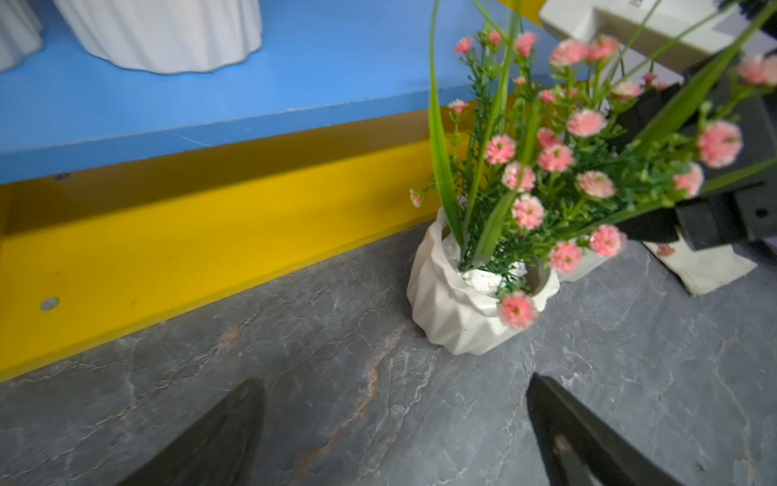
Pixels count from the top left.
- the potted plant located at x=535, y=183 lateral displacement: 6cm right
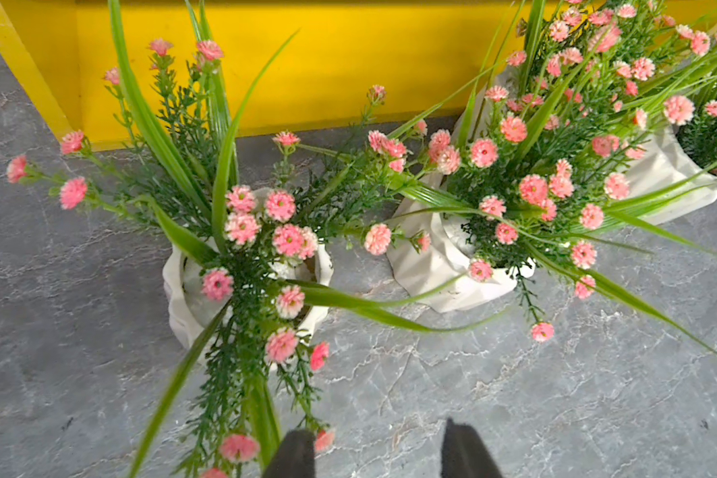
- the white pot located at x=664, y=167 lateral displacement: 23cm right
